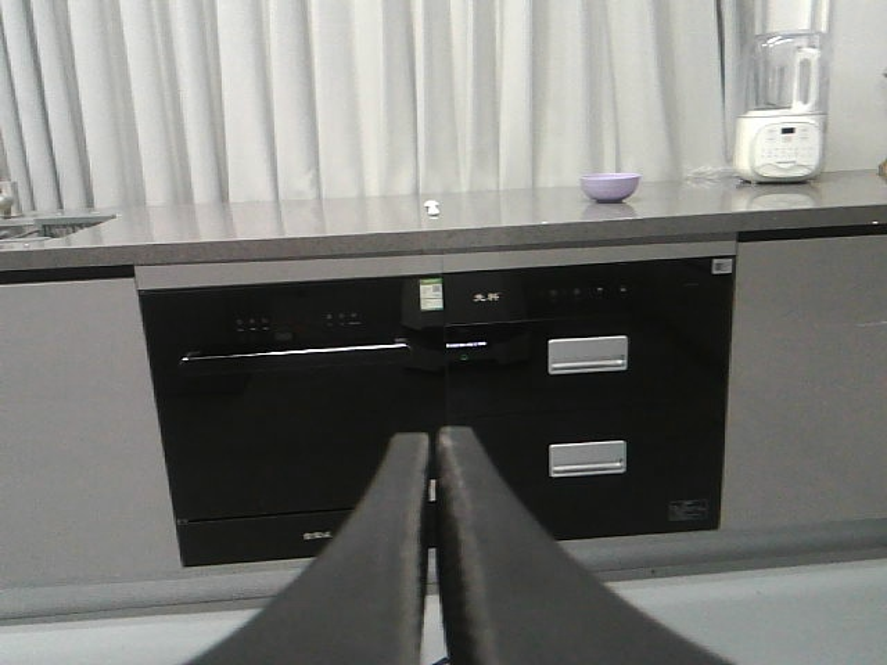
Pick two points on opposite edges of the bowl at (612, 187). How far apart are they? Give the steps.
True size ≈ 11.6 cm
Opposite edges: (581, 187), (635, 187)
Size in pixels = 635 − 581 = 54 px
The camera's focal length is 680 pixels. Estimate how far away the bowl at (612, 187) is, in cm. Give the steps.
Distance from the camera = focal length × true size / size in pixels = 680 × 11.6 / 54 = 146.1 cm
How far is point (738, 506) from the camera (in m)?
1.528
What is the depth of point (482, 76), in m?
1.857
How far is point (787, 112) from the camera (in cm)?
167.3
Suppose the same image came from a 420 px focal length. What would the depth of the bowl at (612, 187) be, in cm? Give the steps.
Distance from the camera = focal length × true size / size in pixels = 420 × 11.6 / 54 = 90.2 cm
